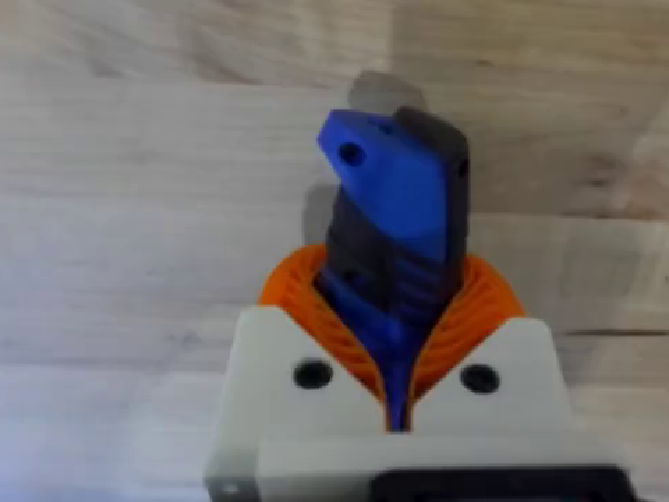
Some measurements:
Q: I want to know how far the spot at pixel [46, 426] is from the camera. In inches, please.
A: around 11.1 in
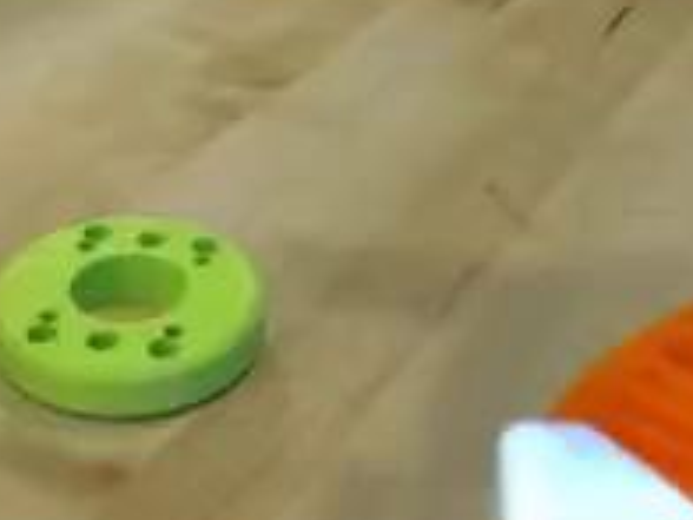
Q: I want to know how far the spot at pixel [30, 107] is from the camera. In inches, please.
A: around 22.3 in
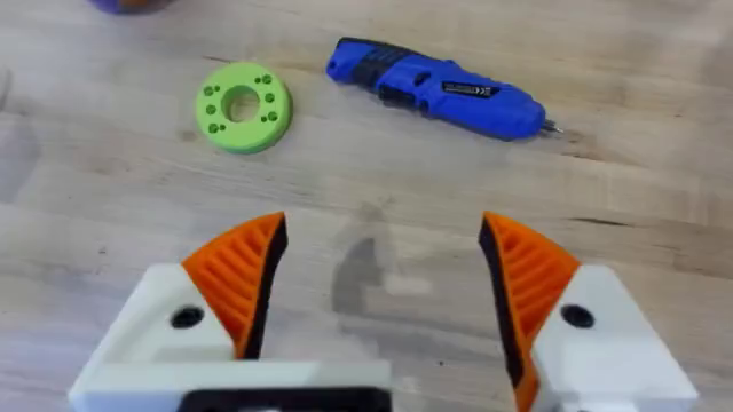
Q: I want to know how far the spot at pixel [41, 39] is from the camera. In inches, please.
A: around 13.9 in
